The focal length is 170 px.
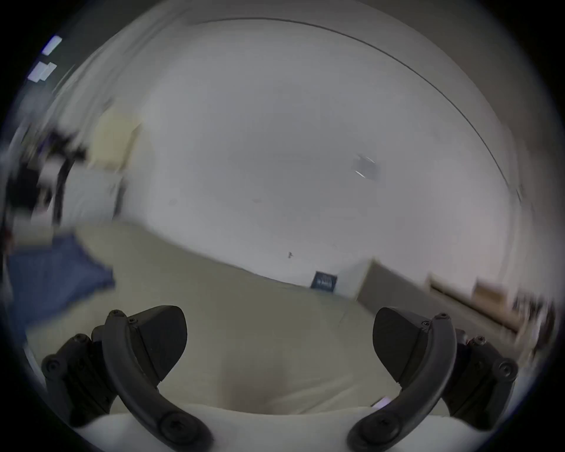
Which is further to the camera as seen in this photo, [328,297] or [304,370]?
[328,297]

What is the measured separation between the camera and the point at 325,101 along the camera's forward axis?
3.400ft

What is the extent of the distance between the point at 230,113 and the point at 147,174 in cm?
86.6

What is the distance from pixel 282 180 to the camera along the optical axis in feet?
3.583

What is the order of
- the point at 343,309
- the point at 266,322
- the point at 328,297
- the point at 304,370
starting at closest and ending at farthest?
the point at 304,370 < the point at 266,322 < the point at 343,309 < the point at 328,297

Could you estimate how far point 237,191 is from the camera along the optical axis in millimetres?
1099

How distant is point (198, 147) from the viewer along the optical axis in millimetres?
1074

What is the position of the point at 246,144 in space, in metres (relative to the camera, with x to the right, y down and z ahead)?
(-0.257, -0.580, 1.075)

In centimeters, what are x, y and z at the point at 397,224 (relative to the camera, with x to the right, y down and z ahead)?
(90.5, -1.6, 111.7)

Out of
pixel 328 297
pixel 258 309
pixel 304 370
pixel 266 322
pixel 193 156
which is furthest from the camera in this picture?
pixel 193 156

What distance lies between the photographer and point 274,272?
3.733 feet

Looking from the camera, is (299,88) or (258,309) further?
(299,88)

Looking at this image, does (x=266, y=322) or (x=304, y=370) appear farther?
(x=266, y=322)

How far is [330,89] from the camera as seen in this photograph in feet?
3.358

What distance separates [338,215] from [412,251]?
2.562 feet

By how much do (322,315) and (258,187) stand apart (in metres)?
0.865

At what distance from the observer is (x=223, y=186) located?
1.097 m

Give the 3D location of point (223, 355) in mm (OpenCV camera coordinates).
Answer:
(-174, 382, 379)

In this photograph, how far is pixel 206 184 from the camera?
1.095 metres

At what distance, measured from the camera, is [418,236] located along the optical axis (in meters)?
1.127

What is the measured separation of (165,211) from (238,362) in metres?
1.200

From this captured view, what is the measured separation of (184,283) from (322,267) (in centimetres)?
88.2

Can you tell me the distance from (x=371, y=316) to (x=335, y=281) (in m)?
0.417
